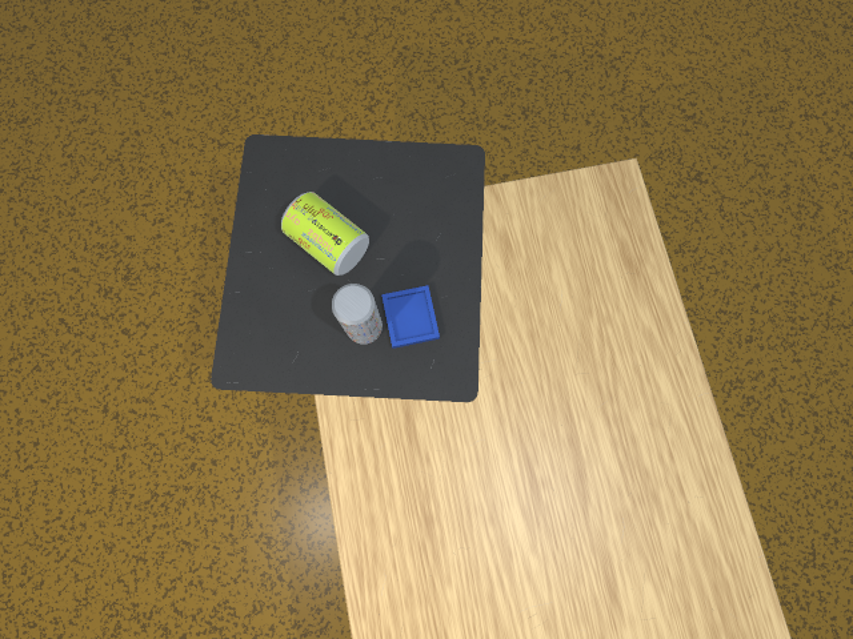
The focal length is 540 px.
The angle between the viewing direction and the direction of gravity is 13°.
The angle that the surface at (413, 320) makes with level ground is 0°.
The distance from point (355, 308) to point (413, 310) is 14.8 cm.
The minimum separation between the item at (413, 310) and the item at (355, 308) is 0.8 cm.
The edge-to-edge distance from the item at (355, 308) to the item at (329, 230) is 5.2 cm.
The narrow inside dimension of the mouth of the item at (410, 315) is 5.6 cm.
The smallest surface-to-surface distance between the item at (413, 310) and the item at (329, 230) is 6.2 cm.
